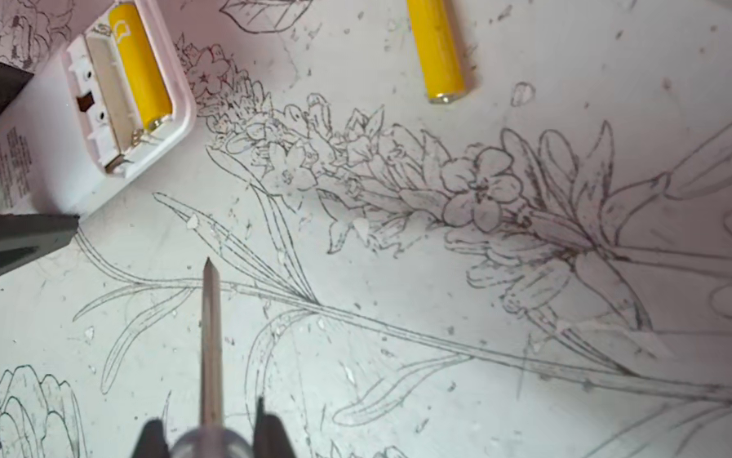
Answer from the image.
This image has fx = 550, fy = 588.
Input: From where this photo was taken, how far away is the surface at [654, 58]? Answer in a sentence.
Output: Seen from the camera, the surface at [654, 58] lies at a depth of 153 mm.
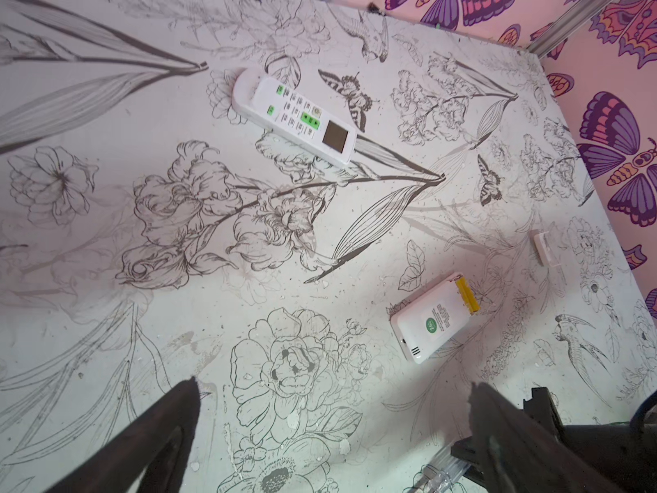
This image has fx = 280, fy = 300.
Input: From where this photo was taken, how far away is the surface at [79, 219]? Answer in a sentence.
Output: Seen from the camera, the surface at [79, 219] lies at a depth of 226 mm.
